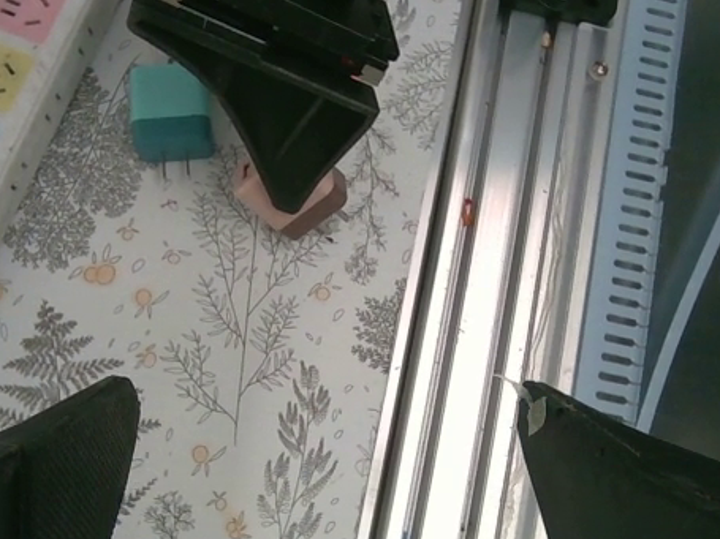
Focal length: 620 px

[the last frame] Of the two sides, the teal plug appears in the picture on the left.
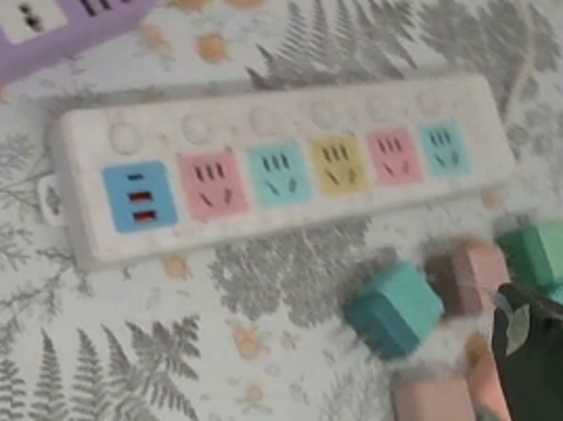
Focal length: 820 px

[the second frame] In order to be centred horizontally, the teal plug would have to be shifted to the left.
